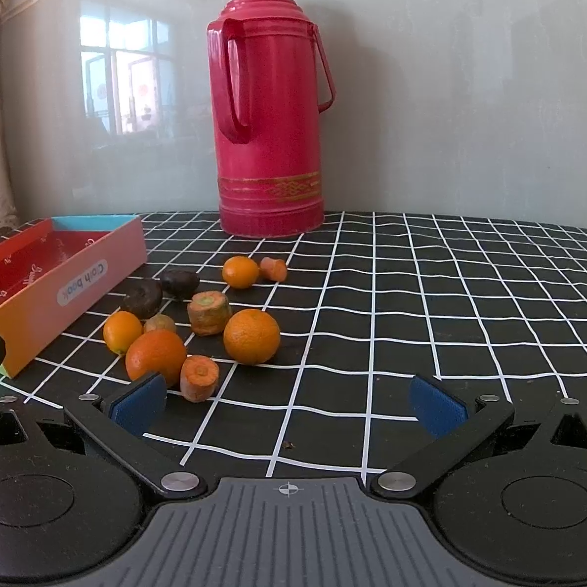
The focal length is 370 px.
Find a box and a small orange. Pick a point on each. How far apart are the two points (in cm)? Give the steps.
Box: at (32, 284), depth: about 24.8 cm
Small orange: at (252, 336), depth: about 23.6 cm
Difference in the image plane: about 18.5 cm
Depth difference = 24.8 - 23.6 = 1.2 cm
Total distance = sqrt(difference in the image plane^2 + depth difference^2) = sqrt(18.5^2 + 1.2^2) = 18.5 cm
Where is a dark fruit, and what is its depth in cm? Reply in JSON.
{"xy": [145, 300], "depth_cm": 29.9}
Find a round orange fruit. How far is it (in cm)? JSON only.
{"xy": [158, 351], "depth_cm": 21.2}
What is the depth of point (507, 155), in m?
0.485
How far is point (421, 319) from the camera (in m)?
0.288
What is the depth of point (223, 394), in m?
0.223
